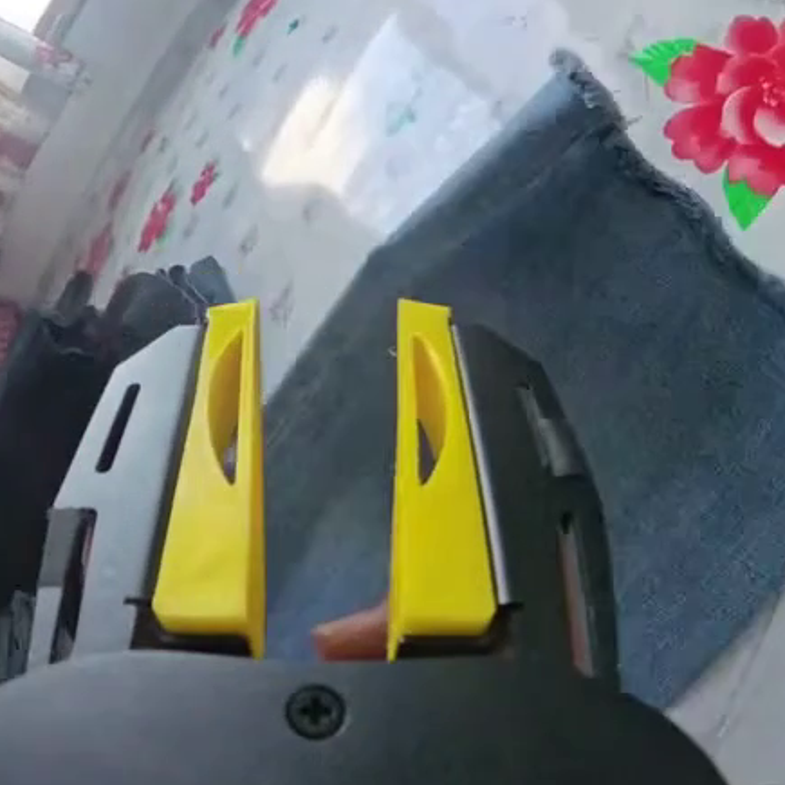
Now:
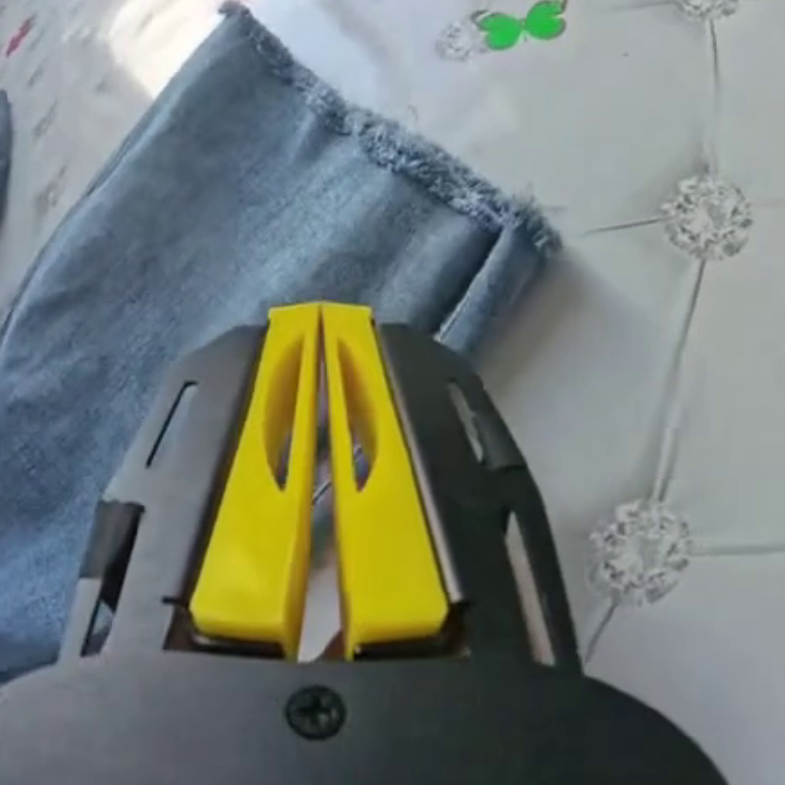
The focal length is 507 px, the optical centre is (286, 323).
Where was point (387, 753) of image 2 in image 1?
on the gripper
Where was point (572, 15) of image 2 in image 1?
out of view
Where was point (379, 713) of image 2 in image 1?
on the gripper
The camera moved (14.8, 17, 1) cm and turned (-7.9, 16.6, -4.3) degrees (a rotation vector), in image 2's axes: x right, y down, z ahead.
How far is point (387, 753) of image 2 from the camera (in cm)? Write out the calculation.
Match in image 1: it moves with the camera, so can't triangulate
Estimated depth ≈ 4.2 cm
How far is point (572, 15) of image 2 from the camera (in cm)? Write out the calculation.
Match in image 1: out of view, so can't triangulate
Estimated depth ≈ 26.0 cm
